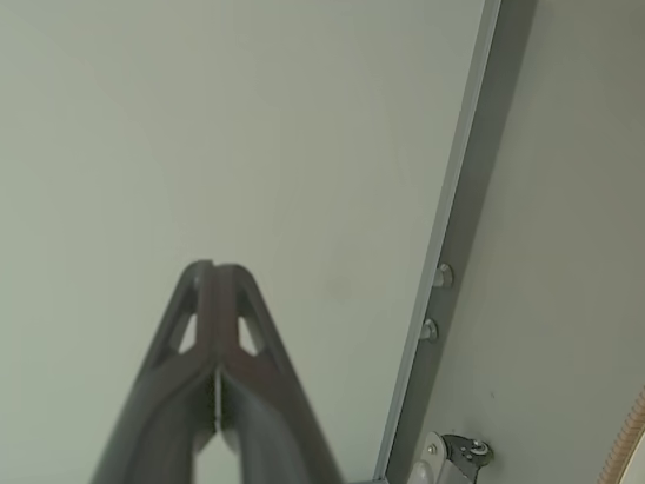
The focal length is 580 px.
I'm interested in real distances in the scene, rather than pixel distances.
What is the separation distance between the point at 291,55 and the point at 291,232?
0.228m

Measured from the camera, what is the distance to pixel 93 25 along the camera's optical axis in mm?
575

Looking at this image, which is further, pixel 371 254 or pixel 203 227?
pixel 371 254

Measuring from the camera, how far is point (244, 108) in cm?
67.0

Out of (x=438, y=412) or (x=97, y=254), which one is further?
(x=438, y=412)

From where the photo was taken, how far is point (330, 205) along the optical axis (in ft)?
2.511

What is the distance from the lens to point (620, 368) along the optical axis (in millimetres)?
658

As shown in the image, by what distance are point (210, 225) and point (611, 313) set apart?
448mm

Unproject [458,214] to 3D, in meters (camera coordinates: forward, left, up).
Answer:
(0.926, -0.198, 0.041)

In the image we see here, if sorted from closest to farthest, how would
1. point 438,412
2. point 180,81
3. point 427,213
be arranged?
point 180,81 → point 427,213 → point 438,412

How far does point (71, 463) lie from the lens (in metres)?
0.846

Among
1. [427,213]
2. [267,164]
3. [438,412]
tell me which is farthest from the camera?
[438,412]

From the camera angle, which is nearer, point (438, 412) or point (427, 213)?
point (427, 213)

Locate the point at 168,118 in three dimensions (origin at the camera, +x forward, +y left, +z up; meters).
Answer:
(0.647, 0.176, 0.144)

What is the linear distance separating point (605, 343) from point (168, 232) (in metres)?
0.500

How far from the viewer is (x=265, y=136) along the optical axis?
0.694 metres

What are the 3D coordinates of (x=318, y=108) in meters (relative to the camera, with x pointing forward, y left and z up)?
(0.696, 0.006, 0.158)

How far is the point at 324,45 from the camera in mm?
662

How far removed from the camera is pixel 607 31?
25.61 inches

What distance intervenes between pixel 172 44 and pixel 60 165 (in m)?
0.193

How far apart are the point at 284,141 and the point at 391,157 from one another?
14.0cm

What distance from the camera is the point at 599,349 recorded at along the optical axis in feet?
2.239

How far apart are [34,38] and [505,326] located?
686 millimetres
